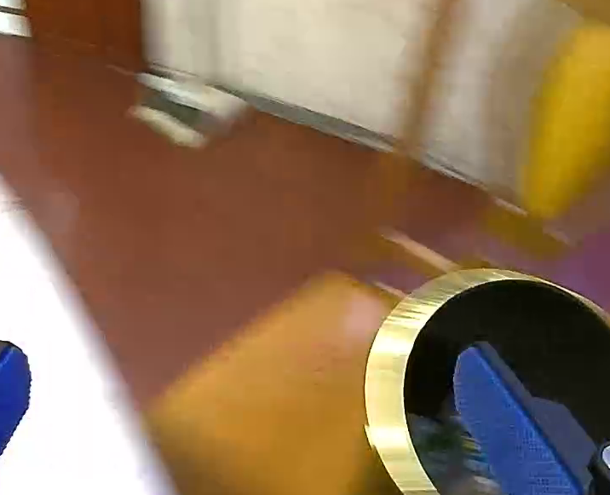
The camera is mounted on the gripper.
* **farther one between the spot at pixel [359, 48] and the spot at pixel [535, 268]:** The spot at pixel [359, 48].
* **the spot at pixel [121, 141] camera range:** 1.6 m.
* **farther one between the spot at pixel [216, 57] and the spot at pixel [480, 75]:** The spot at pixel [216, 57].
* **measured distance the spot at pixel [471, 29] to the spot at pixel [359, 48]:** 0.3 m.
* **the spot at pixel [471, 29] camera distance:** 1.3 m.
* **lens-to-spot at pixel [14, 189] distance:** 1.4 m.
